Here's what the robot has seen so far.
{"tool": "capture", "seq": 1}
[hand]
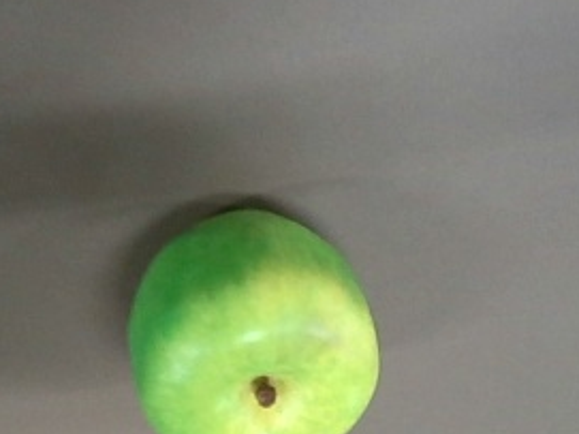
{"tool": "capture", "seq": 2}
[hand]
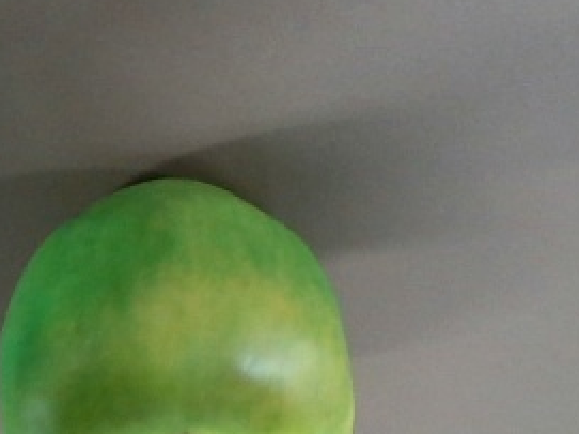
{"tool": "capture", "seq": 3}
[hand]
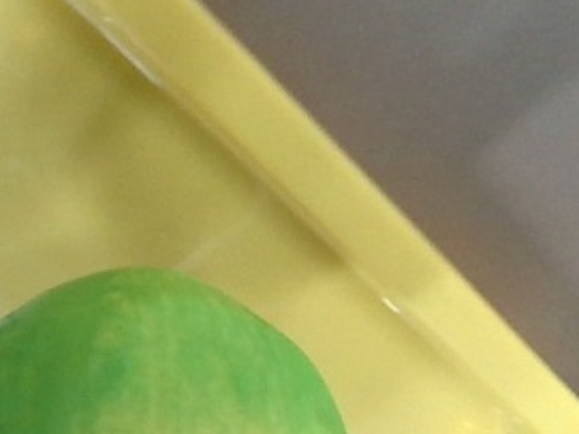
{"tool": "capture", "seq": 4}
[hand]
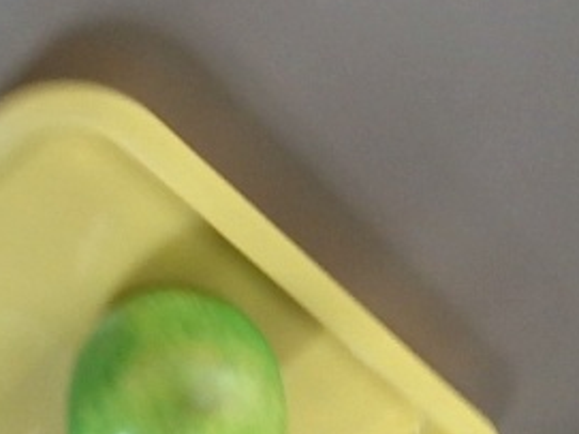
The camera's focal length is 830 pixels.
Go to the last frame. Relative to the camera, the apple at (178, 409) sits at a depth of 28 cm.
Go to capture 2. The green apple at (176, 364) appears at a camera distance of 16 cm.
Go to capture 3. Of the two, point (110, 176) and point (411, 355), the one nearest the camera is point (110, 176).
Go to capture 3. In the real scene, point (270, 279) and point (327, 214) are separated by 5 cm, point to point.
